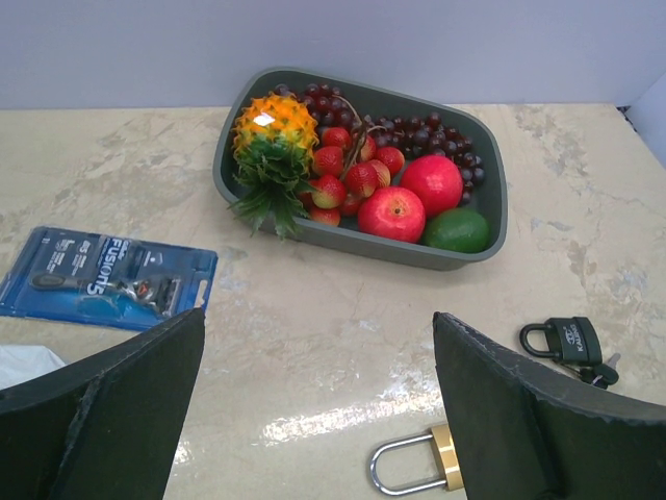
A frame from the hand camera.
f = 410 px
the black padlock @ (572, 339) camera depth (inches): 18
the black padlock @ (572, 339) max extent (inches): 4
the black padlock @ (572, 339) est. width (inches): 2
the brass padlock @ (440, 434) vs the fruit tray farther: fruit tray
